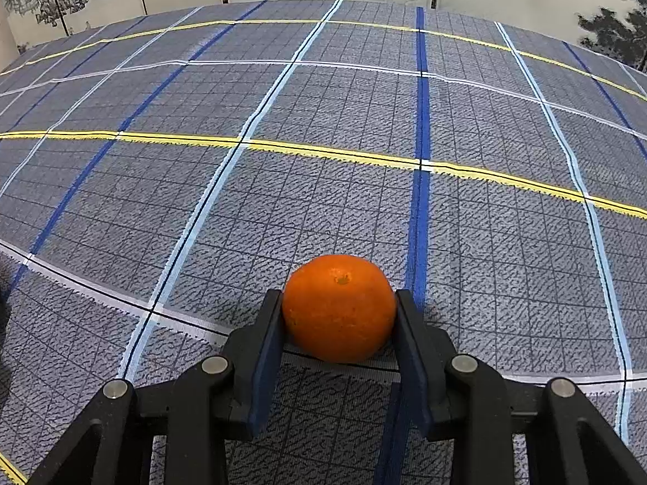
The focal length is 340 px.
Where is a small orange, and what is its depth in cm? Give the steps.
Location: (339, 307)
Edge pixels: (282, 308), (395, 308)
Size in the image = 395 − 282 = 113 px
True size ≈ 3.5 cm
Distance = focal length × true size / size in the image = 340 × 3.5 / 113 = 10.5 cm
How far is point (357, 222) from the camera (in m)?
0.154
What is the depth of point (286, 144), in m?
0.190
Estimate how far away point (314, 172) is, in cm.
17.4
